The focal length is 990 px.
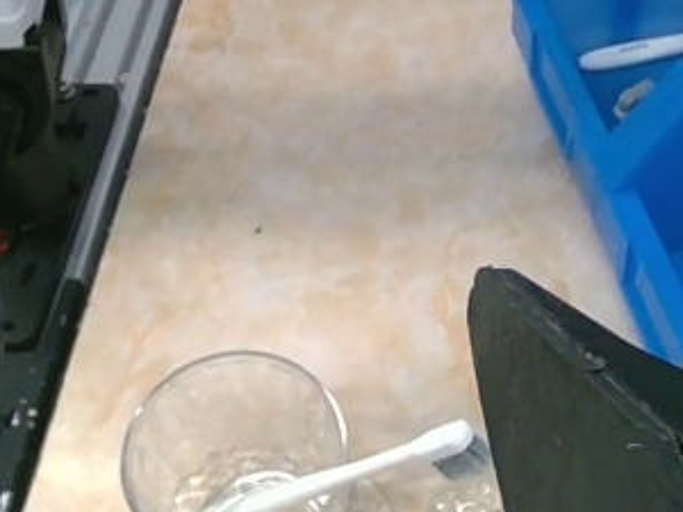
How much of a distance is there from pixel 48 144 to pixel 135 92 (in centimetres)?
12.0

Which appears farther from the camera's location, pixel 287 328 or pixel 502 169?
pixel 502 169

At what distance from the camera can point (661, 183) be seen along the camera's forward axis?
18.35 inches

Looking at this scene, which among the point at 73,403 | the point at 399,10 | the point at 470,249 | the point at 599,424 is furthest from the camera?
the point at 399,10

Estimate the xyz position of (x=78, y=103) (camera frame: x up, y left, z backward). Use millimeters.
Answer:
(99, 170, -620)

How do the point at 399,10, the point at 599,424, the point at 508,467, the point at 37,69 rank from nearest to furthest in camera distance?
1. the point at 599,424
2. the point at 508,467
3. the point at 37,69
4. the point at 399,10

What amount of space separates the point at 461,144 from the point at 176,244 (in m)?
0.17

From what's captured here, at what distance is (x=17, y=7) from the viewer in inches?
16.98

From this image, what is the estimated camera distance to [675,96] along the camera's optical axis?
0.44 metres

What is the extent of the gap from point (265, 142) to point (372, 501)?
0.23 meters

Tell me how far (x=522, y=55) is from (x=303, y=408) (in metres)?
0.28

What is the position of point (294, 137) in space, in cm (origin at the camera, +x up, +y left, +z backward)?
(7.2, 2.9, -59.3)

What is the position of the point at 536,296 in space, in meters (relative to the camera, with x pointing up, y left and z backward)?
(-0.005, -0.025, -0.129)

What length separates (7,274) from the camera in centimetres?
53.5

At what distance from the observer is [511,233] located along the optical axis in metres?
0.53

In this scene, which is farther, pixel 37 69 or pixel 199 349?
pixel 199 349

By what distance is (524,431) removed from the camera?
0.416ft

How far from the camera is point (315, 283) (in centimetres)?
52.5

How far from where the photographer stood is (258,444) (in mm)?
439

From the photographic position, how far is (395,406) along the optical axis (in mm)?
477

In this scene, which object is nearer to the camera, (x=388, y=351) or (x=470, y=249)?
(x=388, y=351)

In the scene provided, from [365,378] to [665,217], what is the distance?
164 mm

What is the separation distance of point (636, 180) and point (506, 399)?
35.2cm
